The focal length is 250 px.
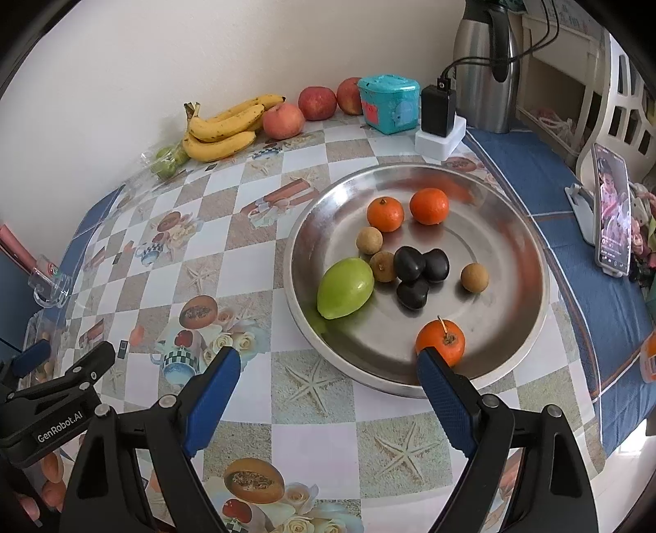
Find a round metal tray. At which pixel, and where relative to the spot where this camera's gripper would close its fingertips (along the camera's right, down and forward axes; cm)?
(504, 295), offset (16.1, -2.4, 5.8)

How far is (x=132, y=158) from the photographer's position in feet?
1.599

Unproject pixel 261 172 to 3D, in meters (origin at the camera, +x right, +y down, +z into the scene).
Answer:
(-0.099, -0.167, 0.349)

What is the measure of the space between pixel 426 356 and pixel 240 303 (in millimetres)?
191

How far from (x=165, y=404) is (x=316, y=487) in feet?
0.478

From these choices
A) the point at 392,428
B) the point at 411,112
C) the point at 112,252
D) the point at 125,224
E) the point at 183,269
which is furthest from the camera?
the point at 125,224

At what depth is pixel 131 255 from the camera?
335mm

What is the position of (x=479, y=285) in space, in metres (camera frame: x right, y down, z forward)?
(0.127, 0.003, 0.182)

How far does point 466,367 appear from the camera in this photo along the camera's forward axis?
160 millimetres

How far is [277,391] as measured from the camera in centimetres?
19.1

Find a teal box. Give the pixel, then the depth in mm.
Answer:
(390, 103), 295 mm

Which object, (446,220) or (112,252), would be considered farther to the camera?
(112,252)

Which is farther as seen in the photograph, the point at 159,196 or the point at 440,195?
the point at 159,196

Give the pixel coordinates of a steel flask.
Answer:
[486,70]

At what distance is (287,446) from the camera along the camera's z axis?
165 mm

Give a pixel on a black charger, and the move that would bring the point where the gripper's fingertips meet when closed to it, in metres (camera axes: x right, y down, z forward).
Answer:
[439, 109], offset (0.143, -0.257, 0.113)

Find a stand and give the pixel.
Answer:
(582, 217)

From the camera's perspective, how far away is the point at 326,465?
153mm

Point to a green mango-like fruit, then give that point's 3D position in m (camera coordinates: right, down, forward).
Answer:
(345, 288), at (0.015, 0.005, 0.192)

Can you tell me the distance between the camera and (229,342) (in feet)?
0.725

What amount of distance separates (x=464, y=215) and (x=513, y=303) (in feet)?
0.363

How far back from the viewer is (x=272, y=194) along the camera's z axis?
315 mm

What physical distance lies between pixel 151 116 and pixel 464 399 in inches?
29.39
